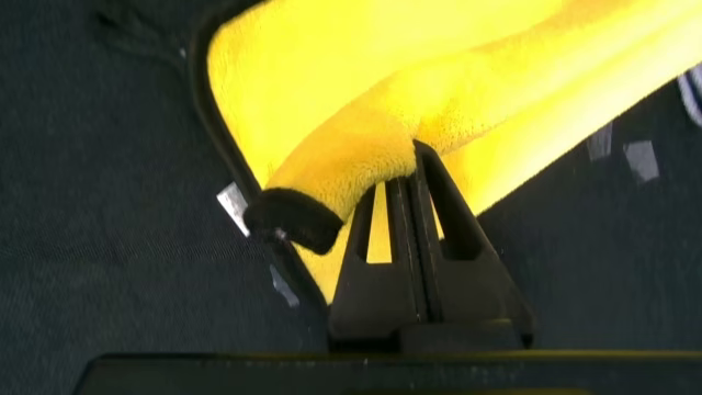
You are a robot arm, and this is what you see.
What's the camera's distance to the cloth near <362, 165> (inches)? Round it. 4 inches.
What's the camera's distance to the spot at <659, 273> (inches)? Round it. 9 inches.
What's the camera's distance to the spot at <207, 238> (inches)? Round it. 7 inches.
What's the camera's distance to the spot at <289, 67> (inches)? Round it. 7 inches.
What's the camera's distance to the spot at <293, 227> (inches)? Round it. 4 inches.
